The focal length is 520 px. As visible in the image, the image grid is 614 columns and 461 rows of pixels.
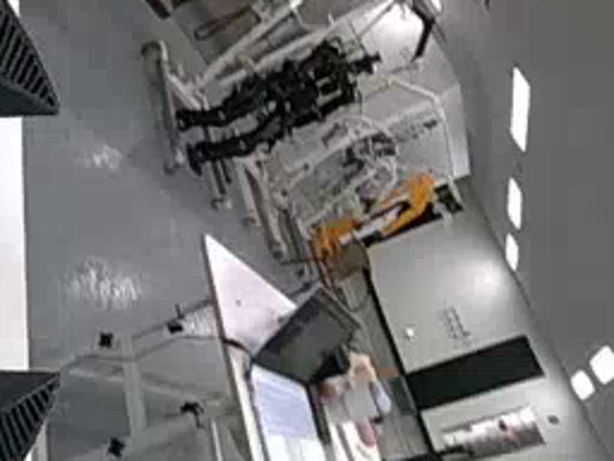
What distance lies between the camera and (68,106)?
90.52 inches

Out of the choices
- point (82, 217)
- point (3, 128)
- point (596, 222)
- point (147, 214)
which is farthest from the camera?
point (596, 222)

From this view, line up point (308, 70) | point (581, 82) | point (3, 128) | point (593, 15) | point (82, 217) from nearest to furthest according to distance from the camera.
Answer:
point (3, 128) < point (82, 217) < point (308, 70) < point (593, 15) < point (581, 82)

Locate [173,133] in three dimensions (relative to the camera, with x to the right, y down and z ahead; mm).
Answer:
(-846, -613, 3215)

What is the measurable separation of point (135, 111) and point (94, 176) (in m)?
0.903

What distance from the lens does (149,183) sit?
2801mm

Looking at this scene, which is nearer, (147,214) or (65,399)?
(65,399)

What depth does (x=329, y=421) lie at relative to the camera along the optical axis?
1.446 meters

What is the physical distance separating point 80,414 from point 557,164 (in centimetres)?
505.9

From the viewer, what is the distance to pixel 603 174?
448.4 centimetres

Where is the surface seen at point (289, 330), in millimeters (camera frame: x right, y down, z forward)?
(-43, 216, 1129)

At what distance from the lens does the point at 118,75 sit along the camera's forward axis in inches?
117.93

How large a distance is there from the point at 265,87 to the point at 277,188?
2004 millimetres

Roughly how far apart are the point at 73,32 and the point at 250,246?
2.033m

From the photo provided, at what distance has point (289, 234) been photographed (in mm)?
5313

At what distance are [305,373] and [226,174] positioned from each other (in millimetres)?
2920

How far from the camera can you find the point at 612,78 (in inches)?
146.53

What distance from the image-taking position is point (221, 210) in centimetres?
376.7

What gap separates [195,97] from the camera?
12.320 feet

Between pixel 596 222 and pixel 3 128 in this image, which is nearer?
pixel 3 128

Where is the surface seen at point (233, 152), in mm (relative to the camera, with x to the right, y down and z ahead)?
(-495, -516, 3429)

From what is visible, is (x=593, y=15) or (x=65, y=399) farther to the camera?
(x=593, y=15)

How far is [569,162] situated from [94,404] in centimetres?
476.9
